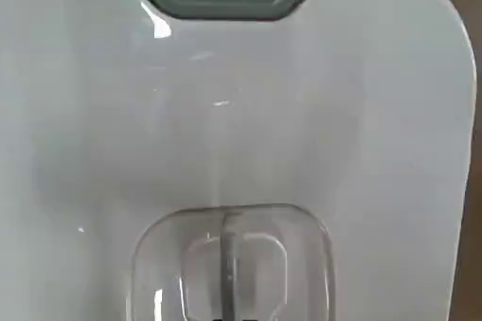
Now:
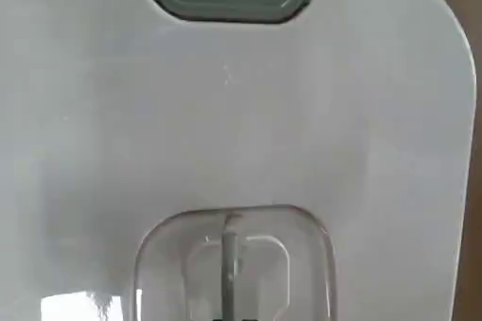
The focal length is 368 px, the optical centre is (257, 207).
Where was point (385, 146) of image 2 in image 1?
[400, 202]
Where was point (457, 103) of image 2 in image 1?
[456, 166]
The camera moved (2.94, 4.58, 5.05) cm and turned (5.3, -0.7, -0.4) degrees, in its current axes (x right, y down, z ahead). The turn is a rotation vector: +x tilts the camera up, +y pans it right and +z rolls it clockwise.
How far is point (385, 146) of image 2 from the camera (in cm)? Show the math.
In image 1: (400, 202)
Lens distortion: small
Without the rotation = (400, 202) rotated by (-5.3, 0.7, 0.4) degrees = (406, 237)
Parallax in y = 237 − 146 = 91 px
Pixels from centre = 237 − 207 = 30 px
Depth = (focal length × move down − pixels from centre × move ahead) ÷ parallax = (368 × 4.58 − 30 × 5.05) ÷ 91 = (1685.44 − 151.5) ÷ 91 = 1533.94 ÷ 91 = 16.9 cm
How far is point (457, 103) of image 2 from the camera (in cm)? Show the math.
In image 1: (456, 166)
Lens distortion: small
Without the rotation = (456, 166) rotated by (-5.3, 0.7, 0.4) degrees = (461, 201)
Parallax in y = 201 − 103 = 98 px
Pixels from centre = 201 − 207 = -6 px
Depth = (focal length × move down − pixels from centre × move ahead) ÷ parallax = (368 × 4.58 − (-6) × 5.05) ÷ 98 = (1685.44 − (-30.3)) ÷ 98 = 1715.74 ÷ 98 = 17.5 cm
